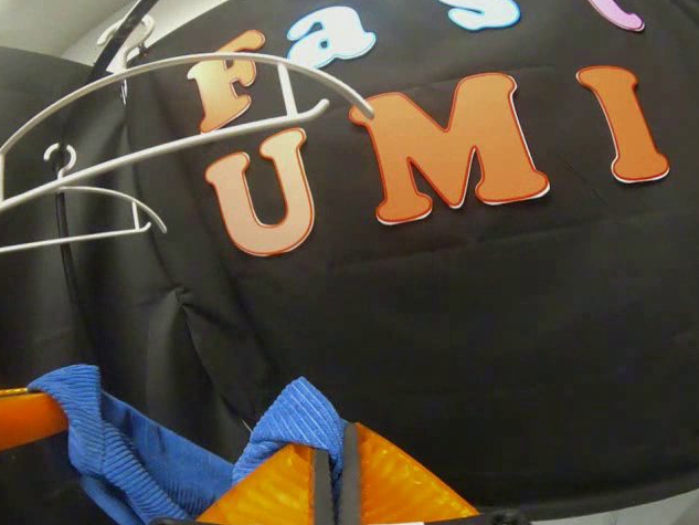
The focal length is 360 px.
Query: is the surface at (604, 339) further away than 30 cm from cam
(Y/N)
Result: Y
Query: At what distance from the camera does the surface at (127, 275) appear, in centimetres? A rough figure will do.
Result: 90 cm
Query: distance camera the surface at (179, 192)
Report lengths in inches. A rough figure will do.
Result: 35 in
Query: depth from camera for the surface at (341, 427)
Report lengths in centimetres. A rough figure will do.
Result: 13 cm
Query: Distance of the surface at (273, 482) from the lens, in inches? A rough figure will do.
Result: 4 in
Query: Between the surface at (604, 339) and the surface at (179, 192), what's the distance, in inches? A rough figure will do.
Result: 47 in
